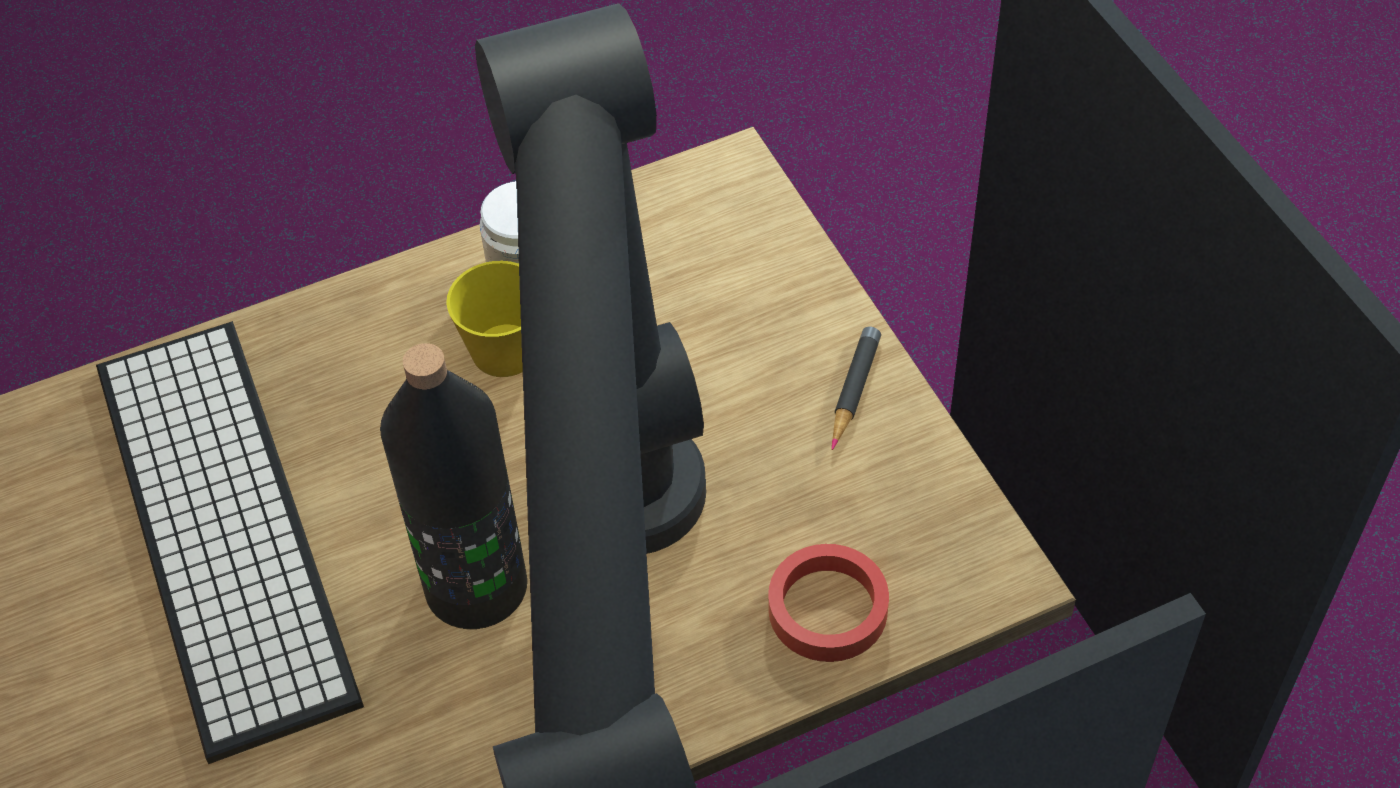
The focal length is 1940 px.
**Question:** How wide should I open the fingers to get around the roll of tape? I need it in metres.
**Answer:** 0.10 meters

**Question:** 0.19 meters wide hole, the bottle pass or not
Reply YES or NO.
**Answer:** YES

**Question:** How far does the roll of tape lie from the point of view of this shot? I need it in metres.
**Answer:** 1.58 meters

